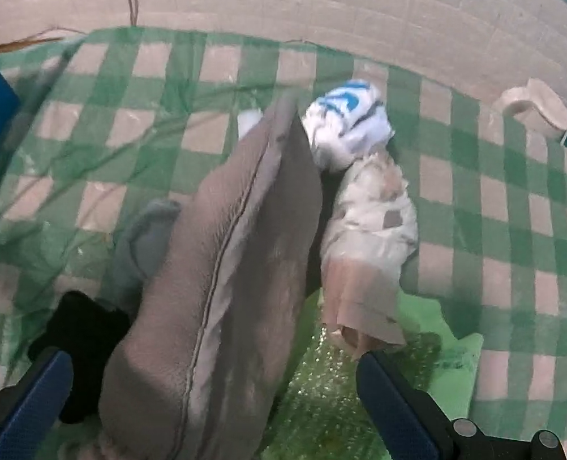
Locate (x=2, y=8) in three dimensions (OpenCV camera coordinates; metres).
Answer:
(-0.735, -0.668, 0.592)

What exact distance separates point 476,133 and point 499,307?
0.142m

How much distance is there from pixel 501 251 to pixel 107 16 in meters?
0.923

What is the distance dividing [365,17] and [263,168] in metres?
0.677

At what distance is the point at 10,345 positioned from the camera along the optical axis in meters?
0.157

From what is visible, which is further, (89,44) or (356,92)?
(89,44)

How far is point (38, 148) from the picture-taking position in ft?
0.664

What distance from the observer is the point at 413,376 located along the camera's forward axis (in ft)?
0.541

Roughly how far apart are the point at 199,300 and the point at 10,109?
0.261 meters

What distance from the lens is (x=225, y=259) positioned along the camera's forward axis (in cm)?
12.4

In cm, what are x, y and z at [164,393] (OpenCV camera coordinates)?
(-4.2, 6.0, 11.3)

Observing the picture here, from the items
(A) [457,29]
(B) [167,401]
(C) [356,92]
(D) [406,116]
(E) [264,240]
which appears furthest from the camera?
(A) [457,29]

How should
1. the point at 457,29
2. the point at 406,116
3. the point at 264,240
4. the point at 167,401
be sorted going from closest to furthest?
the point at 167,401
the point at 264,240
the point at 406,116
the point at 457,29

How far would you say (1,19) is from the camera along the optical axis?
62.9 centimetres

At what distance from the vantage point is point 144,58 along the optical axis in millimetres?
247

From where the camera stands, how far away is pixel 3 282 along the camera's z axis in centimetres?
16.9

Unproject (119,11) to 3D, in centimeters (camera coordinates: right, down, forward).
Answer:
(-36.5, -54.9, 66.4)

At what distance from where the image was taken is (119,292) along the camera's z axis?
0.538ft

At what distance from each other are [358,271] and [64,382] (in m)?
0.142

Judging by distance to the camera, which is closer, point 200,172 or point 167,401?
point 167,401

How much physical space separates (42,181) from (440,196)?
0.289 m

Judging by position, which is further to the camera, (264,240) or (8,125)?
(8,125)

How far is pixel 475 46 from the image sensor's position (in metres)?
0.600
